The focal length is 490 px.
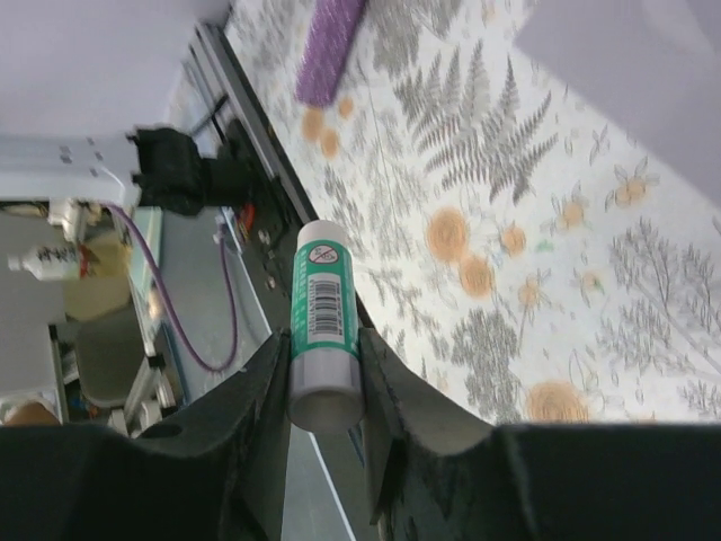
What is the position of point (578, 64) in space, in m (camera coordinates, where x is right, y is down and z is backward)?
(0.131, -0.124, -0.302)

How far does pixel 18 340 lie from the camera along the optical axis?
2098 millimetres

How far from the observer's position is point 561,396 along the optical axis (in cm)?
31.5

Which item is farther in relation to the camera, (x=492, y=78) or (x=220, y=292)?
(x=220, y=292)

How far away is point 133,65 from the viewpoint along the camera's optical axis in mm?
734

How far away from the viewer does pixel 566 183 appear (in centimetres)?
31.0

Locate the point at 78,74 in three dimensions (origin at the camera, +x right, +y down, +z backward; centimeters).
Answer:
(-42.5, -29.4, -70.4)

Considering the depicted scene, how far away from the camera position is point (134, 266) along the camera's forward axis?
1.02m

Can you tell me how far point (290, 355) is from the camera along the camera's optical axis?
0.12 meters

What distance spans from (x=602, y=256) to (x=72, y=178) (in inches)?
18.06

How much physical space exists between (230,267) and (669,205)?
1.712 ft

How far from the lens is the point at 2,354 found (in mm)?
2048

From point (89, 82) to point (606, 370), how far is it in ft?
2.58

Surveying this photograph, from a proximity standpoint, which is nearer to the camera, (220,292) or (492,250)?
(492,250)

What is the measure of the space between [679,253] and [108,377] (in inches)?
66.42

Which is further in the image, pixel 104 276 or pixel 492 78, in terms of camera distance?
pixel 104 276

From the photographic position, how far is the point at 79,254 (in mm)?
974

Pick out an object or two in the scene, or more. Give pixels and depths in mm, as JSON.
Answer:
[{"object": "green glue stick", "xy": [322, 295], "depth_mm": 137}]
